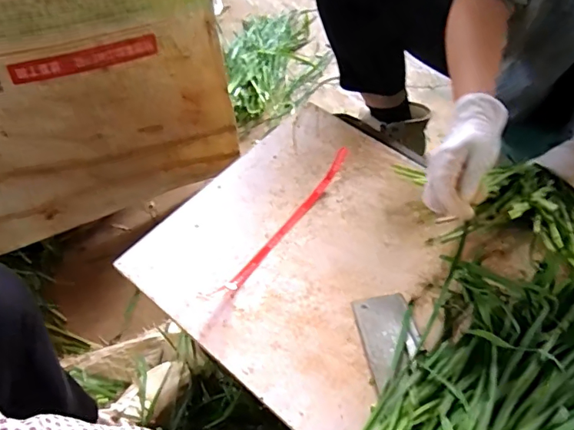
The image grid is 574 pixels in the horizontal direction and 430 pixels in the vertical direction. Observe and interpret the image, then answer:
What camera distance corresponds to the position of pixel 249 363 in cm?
52.9

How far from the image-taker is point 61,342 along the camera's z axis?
80.3 centimetres

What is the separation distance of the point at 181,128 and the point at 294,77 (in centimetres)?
35.6

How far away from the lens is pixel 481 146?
0.475m

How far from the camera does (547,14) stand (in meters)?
0.600

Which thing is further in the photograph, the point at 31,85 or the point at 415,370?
the point at 31,85

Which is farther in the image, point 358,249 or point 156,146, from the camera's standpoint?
point 156,146

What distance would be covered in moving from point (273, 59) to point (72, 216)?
22.07 inches

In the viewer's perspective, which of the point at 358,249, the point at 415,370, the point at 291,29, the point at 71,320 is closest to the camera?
the point at 415,370

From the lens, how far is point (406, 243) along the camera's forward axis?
0.604 metres

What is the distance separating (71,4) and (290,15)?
2.039ft

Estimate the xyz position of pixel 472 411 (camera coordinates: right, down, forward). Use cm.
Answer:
(16.7, 17.7, 43.7)

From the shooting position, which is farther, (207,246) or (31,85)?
(31,85)

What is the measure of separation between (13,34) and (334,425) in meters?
0.671

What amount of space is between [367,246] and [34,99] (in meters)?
0.556

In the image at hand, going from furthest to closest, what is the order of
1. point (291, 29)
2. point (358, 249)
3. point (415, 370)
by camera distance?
point (291, 29) → point (358, 249) → point (415, 370)

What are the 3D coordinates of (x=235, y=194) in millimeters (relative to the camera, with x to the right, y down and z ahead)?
(-68, -27, 644)

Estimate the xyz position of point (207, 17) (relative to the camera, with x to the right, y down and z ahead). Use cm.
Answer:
(-13.7, -33.9, 84.6)

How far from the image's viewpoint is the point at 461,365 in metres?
0.495

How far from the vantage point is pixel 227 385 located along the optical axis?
2.433 feet

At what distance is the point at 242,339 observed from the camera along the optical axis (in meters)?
0.544

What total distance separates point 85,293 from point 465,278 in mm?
635

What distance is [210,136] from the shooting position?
0.925 m
